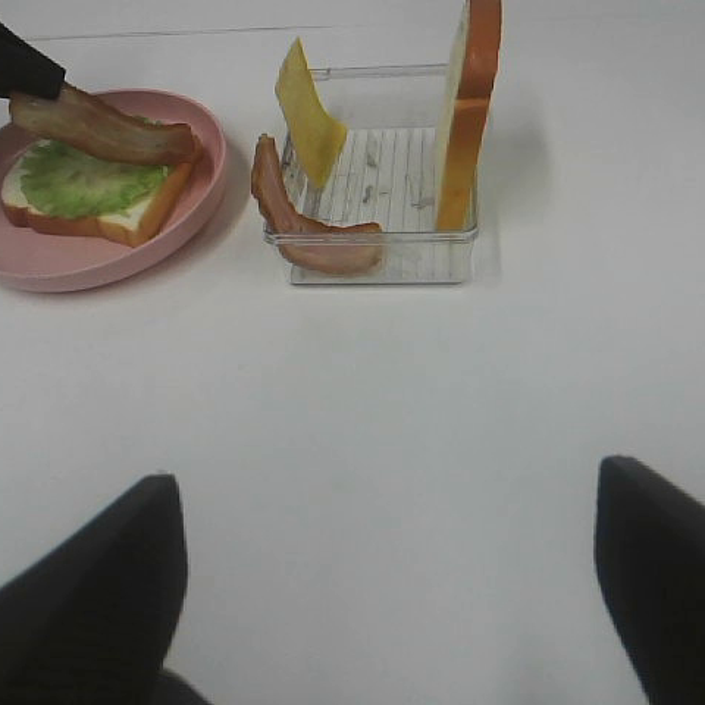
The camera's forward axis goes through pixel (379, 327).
<question>from the fingertips to the bread slice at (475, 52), what's the x, y, z offset in mm? axes are x right, y up, z forward.</question>
<answer>(54, 185, 292)</answer>
<question>State the position of the bacon strip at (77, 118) relative to the fingertips of the gripper as x, y, z values in mm, with the camera axes being x right, y up, z forward.</question>
<answer>(-193, 164, 353)</answer>
